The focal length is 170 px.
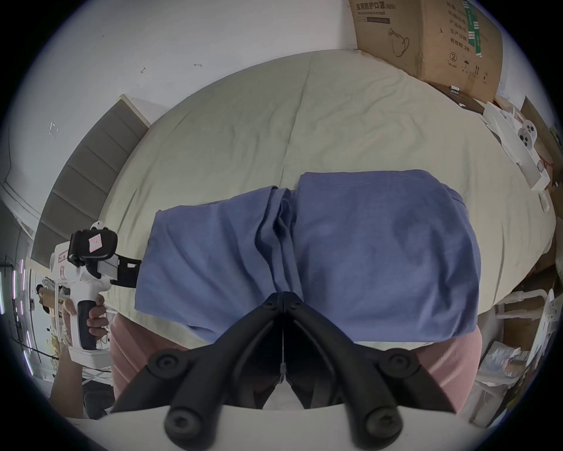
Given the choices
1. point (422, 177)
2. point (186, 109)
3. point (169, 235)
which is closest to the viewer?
point (422, 177)

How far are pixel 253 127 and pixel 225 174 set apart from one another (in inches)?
4.79

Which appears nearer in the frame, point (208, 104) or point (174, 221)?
point (174, 221)

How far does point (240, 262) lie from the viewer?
0.502ft

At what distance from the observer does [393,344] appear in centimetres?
10.8

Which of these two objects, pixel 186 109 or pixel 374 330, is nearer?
pixel 374 330

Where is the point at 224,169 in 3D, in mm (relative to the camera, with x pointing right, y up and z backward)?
(-95, 94, -257)

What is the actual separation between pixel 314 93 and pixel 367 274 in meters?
0.381

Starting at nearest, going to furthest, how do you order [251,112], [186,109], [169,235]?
[169,235] < [251,112] < [186,109]

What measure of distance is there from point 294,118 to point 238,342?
323 millimetres

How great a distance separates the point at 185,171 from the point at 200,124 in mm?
211

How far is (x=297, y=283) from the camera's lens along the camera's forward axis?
5.31 inches

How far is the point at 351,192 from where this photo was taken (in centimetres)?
16.1

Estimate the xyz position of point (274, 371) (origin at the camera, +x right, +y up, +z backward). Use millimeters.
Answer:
(-4, -84, -72)

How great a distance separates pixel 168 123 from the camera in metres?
0.579

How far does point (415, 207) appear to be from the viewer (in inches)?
5.19

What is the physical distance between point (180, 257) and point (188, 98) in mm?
1079

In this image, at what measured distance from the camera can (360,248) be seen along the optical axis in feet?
0.429

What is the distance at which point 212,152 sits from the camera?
11.56 inches

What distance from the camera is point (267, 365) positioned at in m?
0.067

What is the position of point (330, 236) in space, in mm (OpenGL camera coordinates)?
(44, -10, -145)

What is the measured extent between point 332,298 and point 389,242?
0.225ft

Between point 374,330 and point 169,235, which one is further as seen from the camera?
point 169,235
